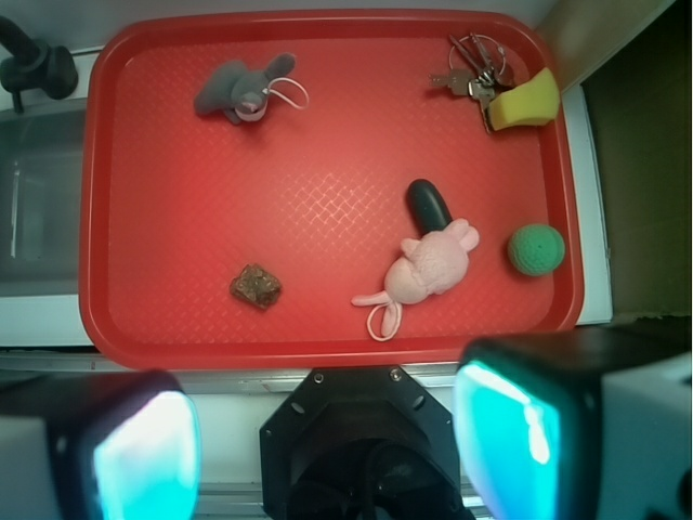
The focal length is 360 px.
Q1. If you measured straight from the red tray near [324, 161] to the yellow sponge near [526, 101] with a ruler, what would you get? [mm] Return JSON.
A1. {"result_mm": 168}

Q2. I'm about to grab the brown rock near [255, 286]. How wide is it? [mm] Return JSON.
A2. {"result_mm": 36}

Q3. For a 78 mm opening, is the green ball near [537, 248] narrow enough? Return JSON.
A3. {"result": true}

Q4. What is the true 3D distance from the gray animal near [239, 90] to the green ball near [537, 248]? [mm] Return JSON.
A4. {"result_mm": 270}

